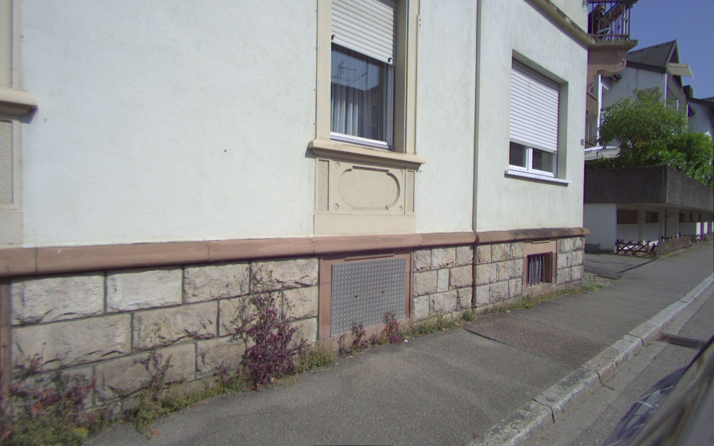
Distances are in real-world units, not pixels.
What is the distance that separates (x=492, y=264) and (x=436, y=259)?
1215 millimetres

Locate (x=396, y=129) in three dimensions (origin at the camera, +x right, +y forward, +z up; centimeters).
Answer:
(50, 418, 97)

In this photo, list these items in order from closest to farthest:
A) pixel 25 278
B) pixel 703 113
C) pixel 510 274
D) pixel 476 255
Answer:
pixel 25 278, pixel 476 255, pixel 510 274, pixel 703 113

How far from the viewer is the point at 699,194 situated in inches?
692

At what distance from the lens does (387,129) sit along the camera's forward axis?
4.25 m

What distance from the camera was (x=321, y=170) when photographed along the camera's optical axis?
338 cm

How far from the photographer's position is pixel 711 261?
12611mm

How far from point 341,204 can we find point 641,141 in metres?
14.9

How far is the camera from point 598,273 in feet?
32.2

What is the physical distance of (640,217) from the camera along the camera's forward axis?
57.8ft

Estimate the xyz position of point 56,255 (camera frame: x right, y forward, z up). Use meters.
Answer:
(-1.69, 2.11, -0.20)

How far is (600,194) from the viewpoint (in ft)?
47.7

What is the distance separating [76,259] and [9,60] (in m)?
1.12

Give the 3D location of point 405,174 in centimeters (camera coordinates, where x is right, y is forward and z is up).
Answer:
(59, 408, 48)

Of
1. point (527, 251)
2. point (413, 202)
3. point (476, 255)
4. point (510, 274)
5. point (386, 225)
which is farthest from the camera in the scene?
point (527, 251)

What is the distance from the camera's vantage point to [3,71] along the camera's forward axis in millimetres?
2028

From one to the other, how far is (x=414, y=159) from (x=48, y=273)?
3240 mm

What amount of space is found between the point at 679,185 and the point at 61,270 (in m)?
18.5

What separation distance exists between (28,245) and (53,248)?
0.37 feet

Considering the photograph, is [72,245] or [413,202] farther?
[413,202]

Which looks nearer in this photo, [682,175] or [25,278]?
[25,278]

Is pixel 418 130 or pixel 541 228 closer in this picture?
pixel 418 130

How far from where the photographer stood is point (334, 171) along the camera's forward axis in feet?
11.4
